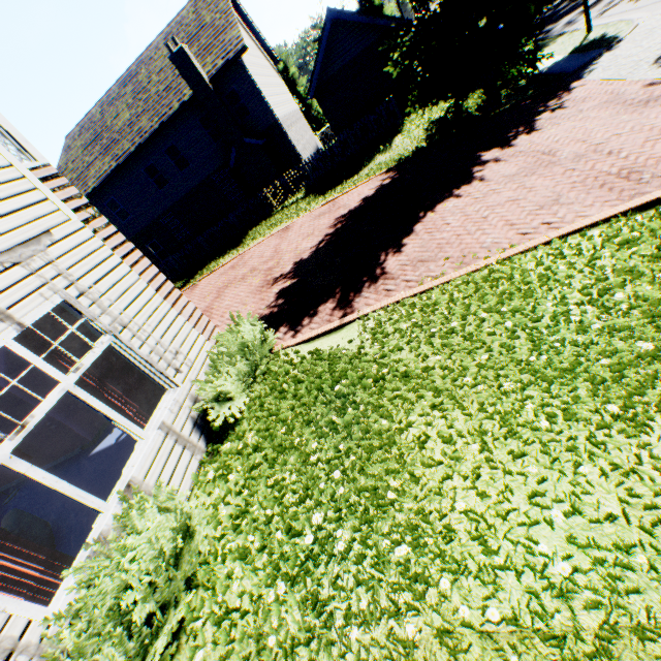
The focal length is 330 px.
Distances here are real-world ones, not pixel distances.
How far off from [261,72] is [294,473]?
24796mm

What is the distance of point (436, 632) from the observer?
2377 millimetres

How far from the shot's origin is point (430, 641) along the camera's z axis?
2348mm

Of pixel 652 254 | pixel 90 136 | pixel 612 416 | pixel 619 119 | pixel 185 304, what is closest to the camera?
pixel 612 416

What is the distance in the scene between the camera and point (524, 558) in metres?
2.56

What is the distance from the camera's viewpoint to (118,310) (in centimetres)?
481

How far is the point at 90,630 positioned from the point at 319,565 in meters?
1.92

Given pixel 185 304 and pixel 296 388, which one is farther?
pixel 185 304

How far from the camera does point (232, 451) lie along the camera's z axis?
15.2 feet

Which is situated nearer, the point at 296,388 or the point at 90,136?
the point at 296,388

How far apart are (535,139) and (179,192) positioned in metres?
20.5

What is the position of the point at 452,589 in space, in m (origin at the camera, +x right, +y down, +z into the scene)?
(0.95, 2.00, 2.55)

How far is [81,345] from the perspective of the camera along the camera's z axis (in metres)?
4.54

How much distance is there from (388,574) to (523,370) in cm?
260

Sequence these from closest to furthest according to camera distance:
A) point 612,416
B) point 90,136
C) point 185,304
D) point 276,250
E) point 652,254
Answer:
point 612,416, point 652,254, point 185,304, point 276,250, point 90,136

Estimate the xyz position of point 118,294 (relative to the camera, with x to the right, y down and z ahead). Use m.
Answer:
(-3.16, -0.53, 4.92)

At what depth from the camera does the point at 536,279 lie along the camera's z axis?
4.98 meters

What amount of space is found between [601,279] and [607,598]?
3.63 meters

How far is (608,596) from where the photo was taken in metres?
2.22

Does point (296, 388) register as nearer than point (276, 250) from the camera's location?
Yes

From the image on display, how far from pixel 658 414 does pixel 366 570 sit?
2.92m

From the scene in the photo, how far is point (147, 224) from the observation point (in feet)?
76.2

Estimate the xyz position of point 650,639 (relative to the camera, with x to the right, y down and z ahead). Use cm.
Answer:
(196, 190, 203)
